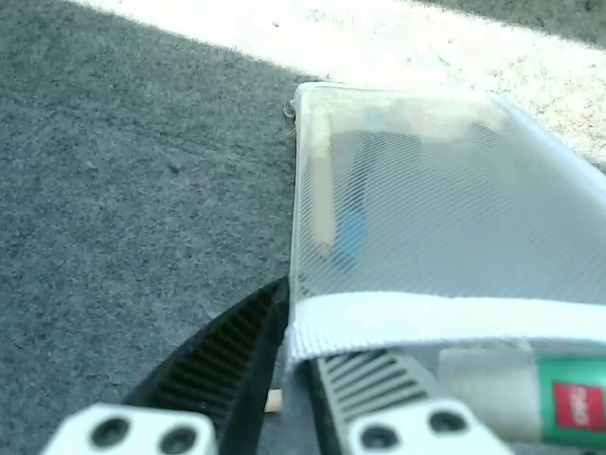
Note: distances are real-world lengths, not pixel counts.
1. Checking: how far is the spot at pixel (x=521, y=151) from the spot at pixel (x=258, y=90)? A rough figure will do.
Somewhere around 17 centimeters.
2. How big is the depth gap between the spot at pixel (x=411, y=194) and the spot at pixel (x=69, y=439)? A rough figure will do.
The spot at pixel (x=411, y=194) is farther by 18 centimeters.
3. Quick sanity check: the spot at pixel (x=521, y=151) more than 32 centimeters out from the camera?
no
